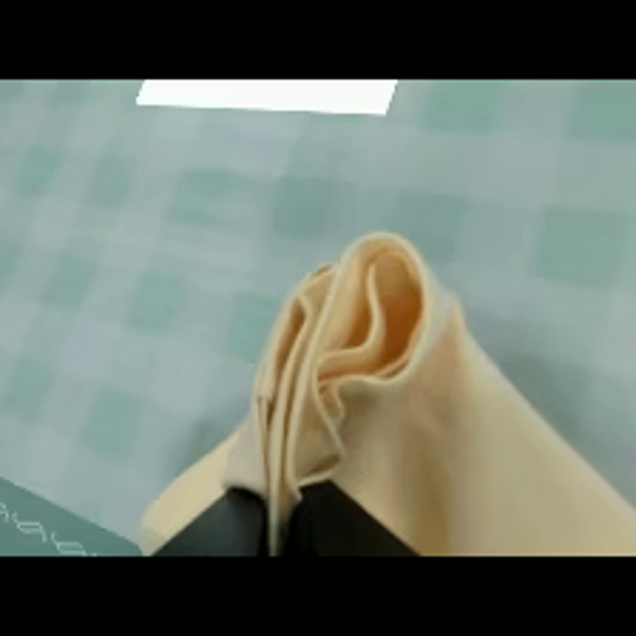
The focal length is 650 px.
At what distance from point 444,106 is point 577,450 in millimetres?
199

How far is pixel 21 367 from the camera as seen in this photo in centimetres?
44.2

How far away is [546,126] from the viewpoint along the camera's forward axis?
330 millimetres

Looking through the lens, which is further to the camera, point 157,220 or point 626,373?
point 157,220

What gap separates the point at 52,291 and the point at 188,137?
14.1cm

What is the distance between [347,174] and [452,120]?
0.063 meters

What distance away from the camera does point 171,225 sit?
1.378ft

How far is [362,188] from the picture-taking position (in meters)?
0.366

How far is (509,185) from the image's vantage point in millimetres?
329

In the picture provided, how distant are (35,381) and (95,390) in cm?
5.3

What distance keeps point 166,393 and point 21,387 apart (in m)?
0.119

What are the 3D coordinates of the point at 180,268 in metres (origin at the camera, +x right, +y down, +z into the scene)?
(-0.060, -0.053, 0.406)

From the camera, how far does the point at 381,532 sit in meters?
0.143

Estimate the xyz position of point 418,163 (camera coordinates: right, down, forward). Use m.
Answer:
(0.078, -0.104, 0.356)

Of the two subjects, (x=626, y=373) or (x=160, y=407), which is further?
(x=160, y=407)

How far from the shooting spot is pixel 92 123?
1.588 ft

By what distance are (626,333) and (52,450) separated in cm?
32.3

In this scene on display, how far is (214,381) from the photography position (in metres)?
0.370

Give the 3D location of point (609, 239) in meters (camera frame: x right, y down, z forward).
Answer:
(0.152, -0.052, 0.299)

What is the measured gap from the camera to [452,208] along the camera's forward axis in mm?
338

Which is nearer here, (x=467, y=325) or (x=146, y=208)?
(x=467, y=325)
